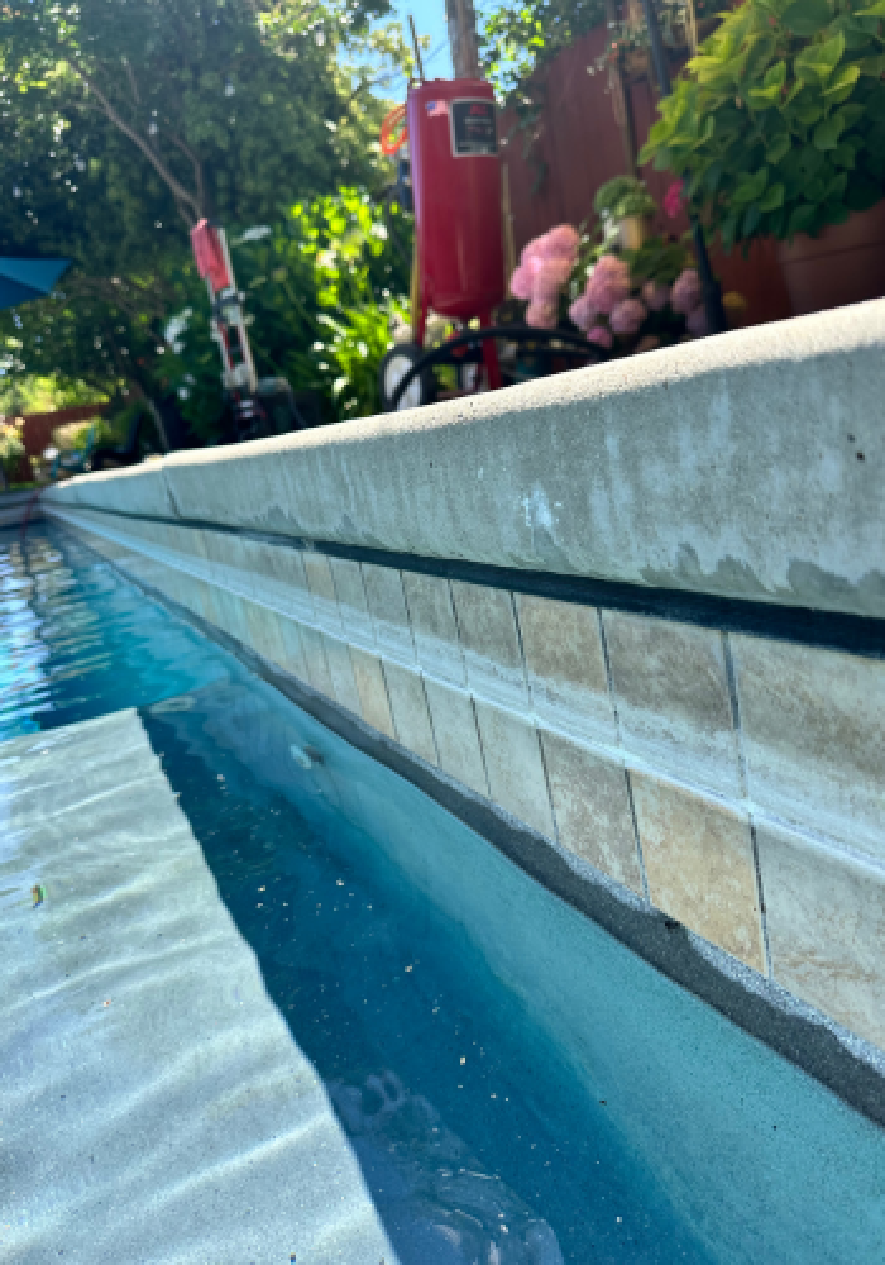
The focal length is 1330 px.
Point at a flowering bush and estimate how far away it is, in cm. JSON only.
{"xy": [613, 289], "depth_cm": 372.0}
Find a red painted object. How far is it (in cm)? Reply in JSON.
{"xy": [456, 198], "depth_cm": 418.2}
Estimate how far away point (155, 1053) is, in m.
2.163
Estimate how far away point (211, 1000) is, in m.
2.239
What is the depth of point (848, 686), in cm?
171.0
